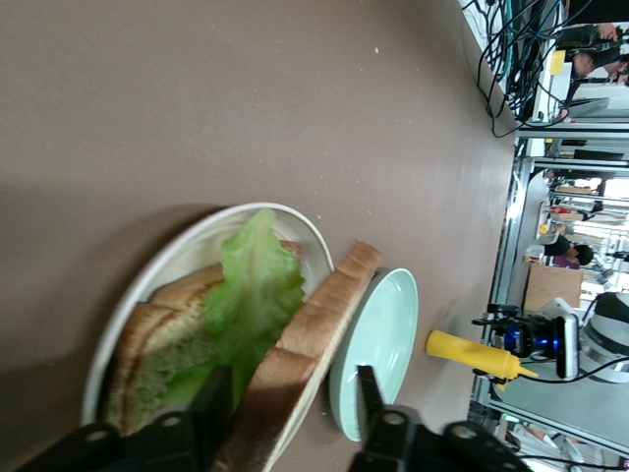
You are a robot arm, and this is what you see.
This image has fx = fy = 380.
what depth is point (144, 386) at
0.182 m
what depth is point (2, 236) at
0.148 m
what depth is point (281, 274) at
0.223 m
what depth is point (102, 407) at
0.176 m
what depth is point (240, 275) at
0.213 m
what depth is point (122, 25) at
0.172 m
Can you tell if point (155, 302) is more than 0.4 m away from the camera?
no
